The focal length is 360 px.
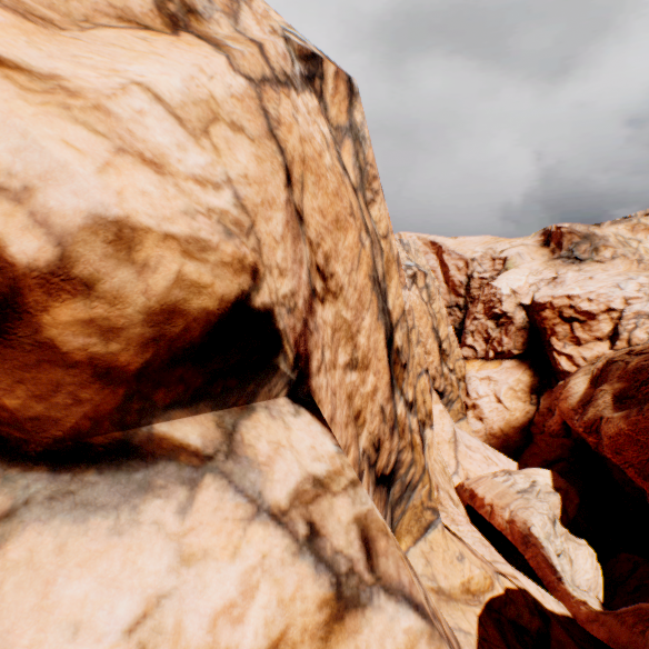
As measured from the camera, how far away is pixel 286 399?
14.9ft

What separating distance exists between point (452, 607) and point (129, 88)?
49.2 feet

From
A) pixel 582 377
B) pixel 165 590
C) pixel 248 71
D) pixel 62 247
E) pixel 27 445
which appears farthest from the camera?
pixel 582 377

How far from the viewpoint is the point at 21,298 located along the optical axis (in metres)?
2.42

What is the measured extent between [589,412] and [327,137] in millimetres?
24043

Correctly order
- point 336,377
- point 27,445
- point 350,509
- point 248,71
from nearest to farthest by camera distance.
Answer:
point 27,445 < point 350,509 < point 248,71 < point 336,377

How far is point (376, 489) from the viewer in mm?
9006

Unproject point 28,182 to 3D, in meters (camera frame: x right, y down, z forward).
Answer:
(-1.94, -0.92, 2.36)

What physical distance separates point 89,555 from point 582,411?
2819cm

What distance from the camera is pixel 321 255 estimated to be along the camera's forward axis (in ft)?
20.5

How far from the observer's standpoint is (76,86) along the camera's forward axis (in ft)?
9.39

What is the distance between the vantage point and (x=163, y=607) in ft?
8.67

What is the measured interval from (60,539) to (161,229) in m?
2.48

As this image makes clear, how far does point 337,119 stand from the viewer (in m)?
8.02

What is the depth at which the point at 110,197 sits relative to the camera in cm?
263

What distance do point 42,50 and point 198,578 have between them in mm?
4542

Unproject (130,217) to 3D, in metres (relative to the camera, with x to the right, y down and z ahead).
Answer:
(-1.46, -0.81, 2.71)

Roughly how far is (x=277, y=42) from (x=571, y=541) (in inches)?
965

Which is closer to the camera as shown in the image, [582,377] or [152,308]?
[152,308]

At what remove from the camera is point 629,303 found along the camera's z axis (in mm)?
33132

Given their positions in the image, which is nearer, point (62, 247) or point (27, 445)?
point (62, 247)

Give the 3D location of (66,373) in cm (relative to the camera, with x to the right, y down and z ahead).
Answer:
(-199, 38, 273)

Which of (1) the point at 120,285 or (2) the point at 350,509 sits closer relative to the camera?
(1) the point at 120,285
